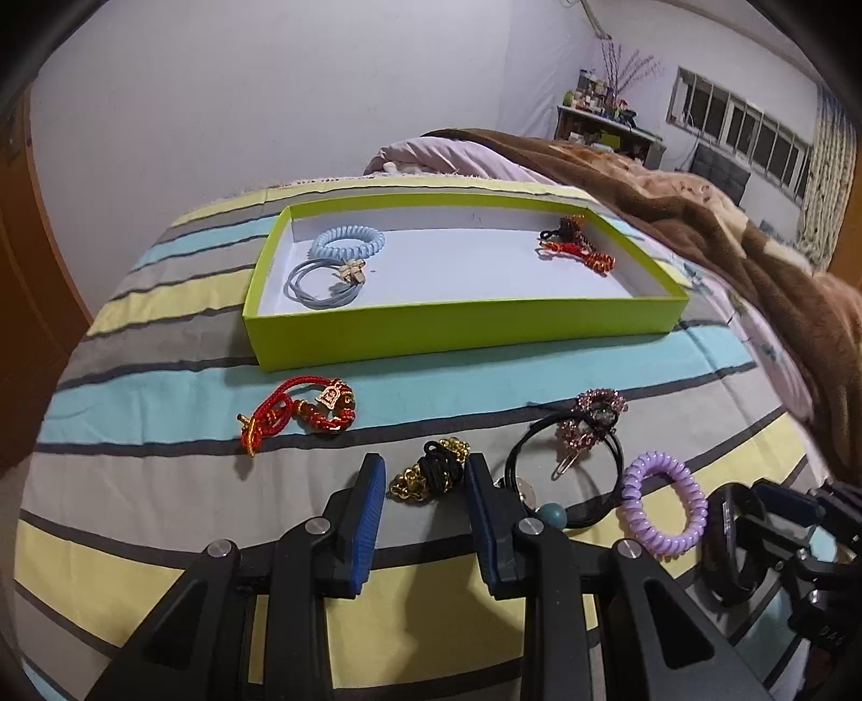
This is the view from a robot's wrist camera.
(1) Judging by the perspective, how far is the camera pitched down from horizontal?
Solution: roughly 46 deg
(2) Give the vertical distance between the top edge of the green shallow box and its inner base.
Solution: roughly 3.3 centimetres
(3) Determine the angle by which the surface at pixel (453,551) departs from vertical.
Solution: roughly 90 deg
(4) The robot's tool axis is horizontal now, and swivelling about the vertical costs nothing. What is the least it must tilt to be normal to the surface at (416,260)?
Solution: roughly 89 deg
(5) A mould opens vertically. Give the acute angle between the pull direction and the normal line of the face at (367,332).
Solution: roughly 87 deg
